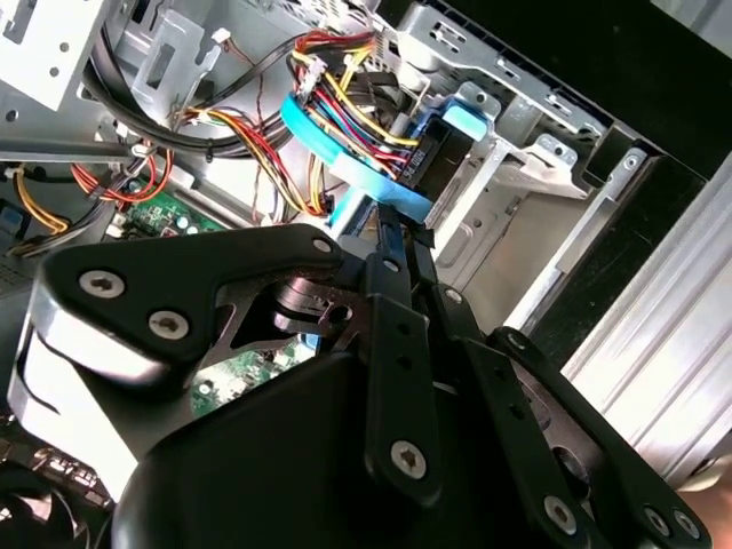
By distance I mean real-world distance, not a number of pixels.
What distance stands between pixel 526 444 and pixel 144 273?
2.84 inches

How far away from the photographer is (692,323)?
35.1 centimetres

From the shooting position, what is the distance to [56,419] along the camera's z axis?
7.3 cm

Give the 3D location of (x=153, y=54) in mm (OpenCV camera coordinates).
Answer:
(-124, -129, 265)

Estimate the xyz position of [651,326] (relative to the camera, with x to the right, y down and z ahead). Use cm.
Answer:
(22.7, 4.3, 35.4)

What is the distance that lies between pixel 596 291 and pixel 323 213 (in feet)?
0.587

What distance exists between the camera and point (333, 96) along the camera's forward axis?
6.54 inches

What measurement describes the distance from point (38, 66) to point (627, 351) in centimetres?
40.9

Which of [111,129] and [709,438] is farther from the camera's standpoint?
[709,438]

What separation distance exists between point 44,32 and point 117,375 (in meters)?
0.167

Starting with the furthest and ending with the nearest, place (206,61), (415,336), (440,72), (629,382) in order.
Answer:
(629,382) > (206,61) > (440,72) > (415,336)

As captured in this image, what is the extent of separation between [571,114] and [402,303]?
105 millimetres

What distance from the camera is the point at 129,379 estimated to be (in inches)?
2.64

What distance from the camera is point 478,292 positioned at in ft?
1.016

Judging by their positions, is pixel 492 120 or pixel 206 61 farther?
pixel 206 61

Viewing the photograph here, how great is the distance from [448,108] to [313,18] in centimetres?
15.7

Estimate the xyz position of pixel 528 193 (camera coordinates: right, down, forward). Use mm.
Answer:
(111, -53, 305)

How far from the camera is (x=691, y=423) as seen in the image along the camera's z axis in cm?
36.8

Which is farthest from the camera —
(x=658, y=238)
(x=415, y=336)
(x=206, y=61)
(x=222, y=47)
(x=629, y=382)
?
(x=629, y=382)

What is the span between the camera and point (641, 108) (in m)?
0.154

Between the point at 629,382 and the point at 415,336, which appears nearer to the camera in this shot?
the point at 415,336

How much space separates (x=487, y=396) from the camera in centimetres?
8.6

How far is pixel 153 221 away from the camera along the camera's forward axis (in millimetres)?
332
